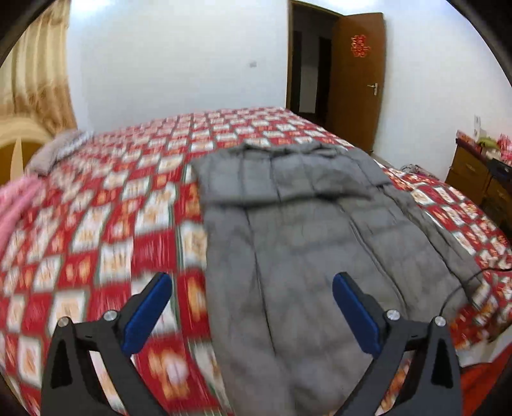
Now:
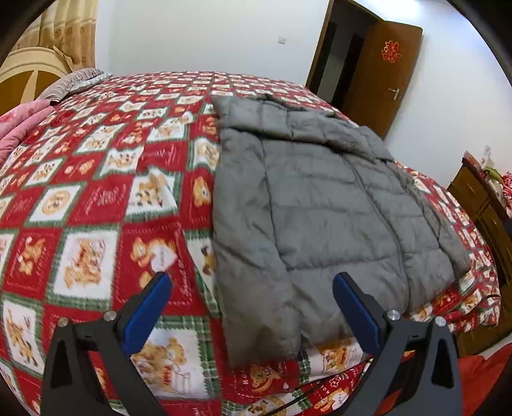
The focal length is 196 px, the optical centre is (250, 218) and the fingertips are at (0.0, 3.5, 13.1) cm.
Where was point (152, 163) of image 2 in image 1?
[144, 266]
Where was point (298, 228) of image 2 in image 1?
[294, 324]
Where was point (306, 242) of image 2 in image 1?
[302, 338]
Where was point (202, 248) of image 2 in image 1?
[208, 358]
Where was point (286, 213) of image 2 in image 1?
[281, 312]
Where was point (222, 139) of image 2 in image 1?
[206, 225]
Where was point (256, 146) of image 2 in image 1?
[242, 228]
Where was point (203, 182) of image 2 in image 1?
[196, 288]
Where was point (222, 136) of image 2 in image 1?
[206, 220]
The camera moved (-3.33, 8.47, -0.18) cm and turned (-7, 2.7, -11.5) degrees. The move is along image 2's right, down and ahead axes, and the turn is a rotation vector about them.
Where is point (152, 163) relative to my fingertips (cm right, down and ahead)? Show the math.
Match in image 1: (144, 266)
Lens distortion: too large to triangulate
Depth: about 25.0 cm
Right of the camera: about -14.1 cm
Down from the camera: about -7.9 cm
Offset = (right, down, depth) - fingertips = (-14.1, -7.9, 25.0) - (0.0, 3.5, 13.1) = (-14.1, -11.4, 11.9) cm
Would the fingertips close on that exact spot? no
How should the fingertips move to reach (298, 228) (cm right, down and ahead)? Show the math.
Match in image 1: (294, 324)
Lens distortion: too large to triangulate
Depth: about 19.9 cm
Right of the camera: about 5.0 cm
Down from the camera: about 1.1 cm
Offset = (right, down, depth) - fingertips = (5.0, 1.1, 19.9) - (0.0, 3.5, 13.1) = (5.0, -2.4, 6.8) cm
Would the fingertips close on that exact spot? no
